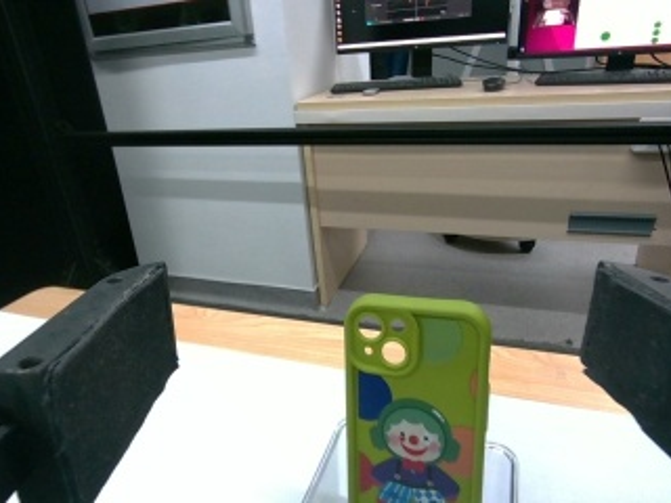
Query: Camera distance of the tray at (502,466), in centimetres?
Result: Roughly 24 cm
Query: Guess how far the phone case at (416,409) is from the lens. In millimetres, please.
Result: Roughly 244 mm
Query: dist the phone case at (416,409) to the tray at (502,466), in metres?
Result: Roughly 0.05 m
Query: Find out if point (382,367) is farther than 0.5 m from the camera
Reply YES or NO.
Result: NO
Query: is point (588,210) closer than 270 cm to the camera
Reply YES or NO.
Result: YES
